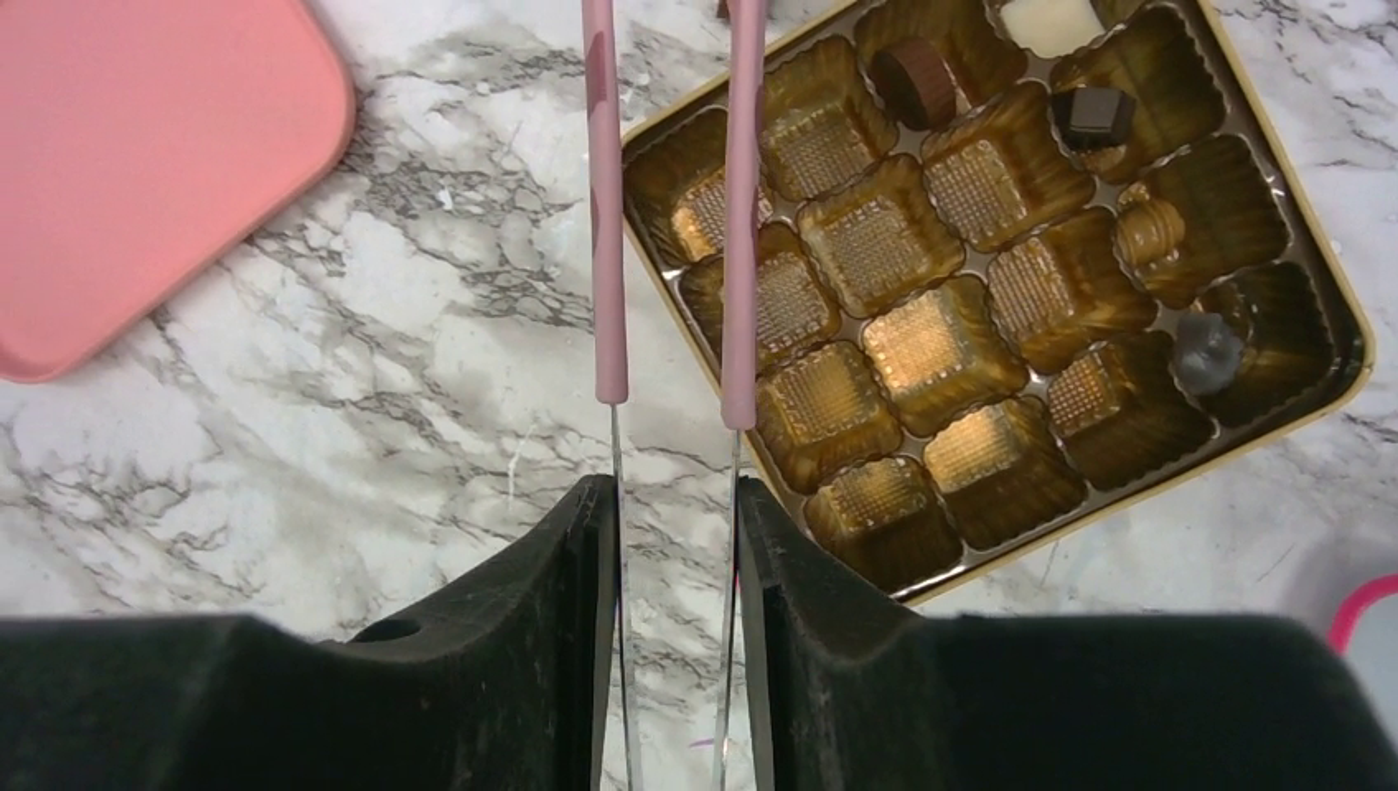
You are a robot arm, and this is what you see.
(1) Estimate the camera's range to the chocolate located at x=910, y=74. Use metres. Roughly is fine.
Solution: approx. 0.22 m
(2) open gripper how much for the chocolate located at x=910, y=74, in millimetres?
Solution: approx. 21 mm
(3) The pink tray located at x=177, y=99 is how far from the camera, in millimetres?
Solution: approx. 303 mm
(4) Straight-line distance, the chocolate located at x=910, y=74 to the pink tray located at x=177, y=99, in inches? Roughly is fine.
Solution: approx. 12 in
